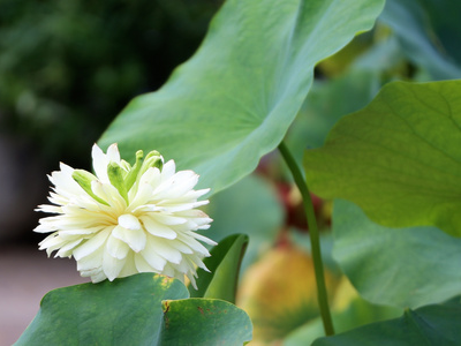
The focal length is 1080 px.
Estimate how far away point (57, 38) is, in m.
3.206
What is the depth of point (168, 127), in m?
1.015
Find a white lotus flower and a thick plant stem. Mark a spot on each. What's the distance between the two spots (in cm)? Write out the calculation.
White lotus flower: at (127, 218), depth ≈ 79.3 cm
Thick plant stem: at (312, 237), depth ≈ 92.6 cm
Offset across the image ≈ 15.7 cm
Depth offset = 92.6 - 79.3 = 13.3 cm
Distance = √(offset across the image² + depth offset²) = √(15.7² + 13.3²) = 20.6 cm
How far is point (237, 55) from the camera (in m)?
1.025
